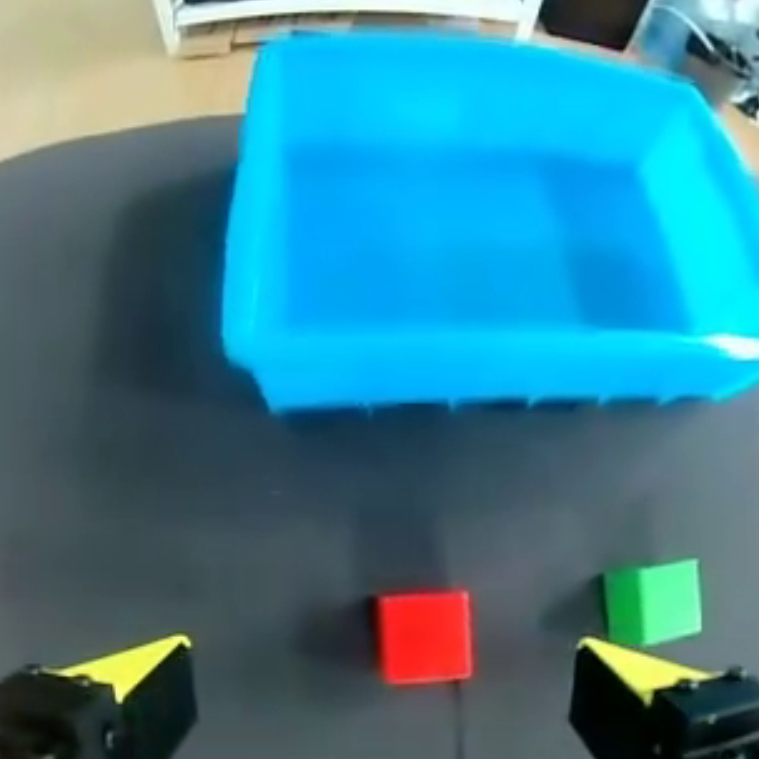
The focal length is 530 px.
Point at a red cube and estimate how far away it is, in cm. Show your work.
Position in the image: (422, 637)
Edges: (379, 637), (472, 637)
Apparent span = 472 - 379 = 93 px
Physical span ≈ 3.1 cm
Distance = focal length * physical span / apparent span = 530 * 3.1 / 93 = 17.7 cm
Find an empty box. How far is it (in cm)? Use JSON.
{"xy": [499, 226], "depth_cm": 23.8}
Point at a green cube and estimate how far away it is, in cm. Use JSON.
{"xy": [652, 597], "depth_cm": 17.4}
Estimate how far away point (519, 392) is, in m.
0.203
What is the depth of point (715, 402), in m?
0.228
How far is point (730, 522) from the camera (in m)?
0.213
